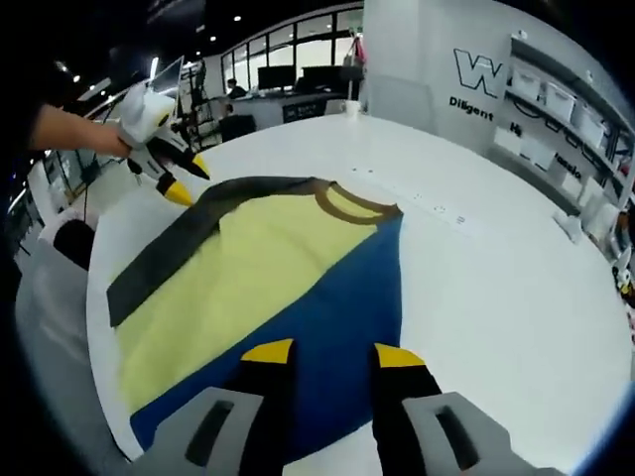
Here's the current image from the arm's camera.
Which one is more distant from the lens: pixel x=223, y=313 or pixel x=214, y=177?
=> Pixel x=214, y=177.
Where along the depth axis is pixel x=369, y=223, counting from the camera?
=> Approx. 28 centimetres.
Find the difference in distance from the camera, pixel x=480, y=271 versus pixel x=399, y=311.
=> Approx. 5 centimetres.
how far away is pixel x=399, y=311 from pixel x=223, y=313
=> Approx. 17 centimetres.
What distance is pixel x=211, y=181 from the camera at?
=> Approx. 38 centimetres.
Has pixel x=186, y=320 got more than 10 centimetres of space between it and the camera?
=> Yes.
